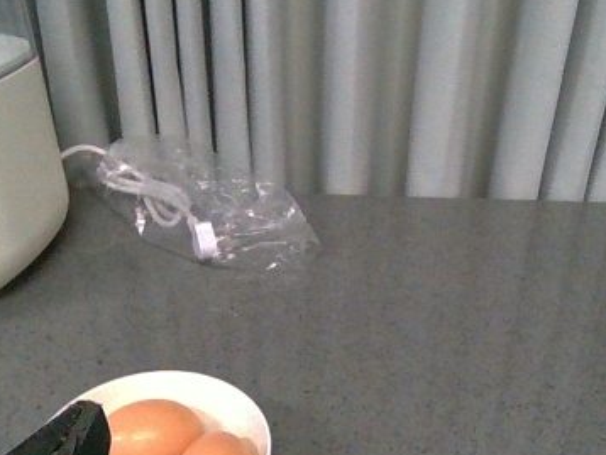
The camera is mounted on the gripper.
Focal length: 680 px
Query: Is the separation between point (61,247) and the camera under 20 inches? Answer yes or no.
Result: No.
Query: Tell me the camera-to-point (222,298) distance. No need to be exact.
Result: 21 inches.
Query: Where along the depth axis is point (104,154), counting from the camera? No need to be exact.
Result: 28 inches.
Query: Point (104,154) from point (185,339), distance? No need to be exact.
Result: 12 inches.
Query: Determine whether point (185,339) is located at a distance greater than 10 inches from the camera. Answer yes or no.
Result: Yes.
